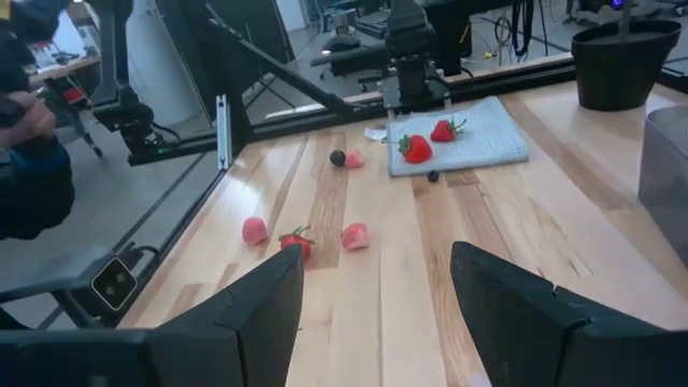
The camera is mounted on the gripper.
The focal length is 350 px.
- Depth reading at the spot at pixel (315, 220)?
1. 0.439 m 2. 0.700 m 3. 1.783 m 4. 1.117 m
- 1
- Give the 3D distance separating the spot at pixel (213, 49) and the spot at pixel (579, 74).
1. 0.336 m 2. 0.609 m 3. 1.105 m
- 2
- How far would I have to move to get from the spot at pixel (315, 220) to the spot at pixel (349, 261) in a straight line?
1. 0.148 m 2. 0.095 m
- 2
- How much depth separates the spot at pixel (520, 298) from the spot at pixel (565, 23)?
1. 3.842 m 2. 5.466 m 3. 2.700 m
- 1
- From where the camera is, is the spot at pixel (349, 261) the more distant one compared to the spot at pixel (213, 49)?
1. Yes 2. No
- 2
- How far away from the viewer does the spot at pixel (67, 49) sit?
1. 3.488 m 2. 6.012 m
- 1
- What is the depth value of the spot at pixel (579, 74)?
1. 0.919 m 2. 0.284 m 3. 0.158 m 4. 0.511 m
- 4
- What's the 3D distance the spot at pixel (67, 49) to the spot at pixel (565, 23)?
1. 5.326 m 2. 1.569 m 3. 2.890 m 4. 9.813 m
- 1
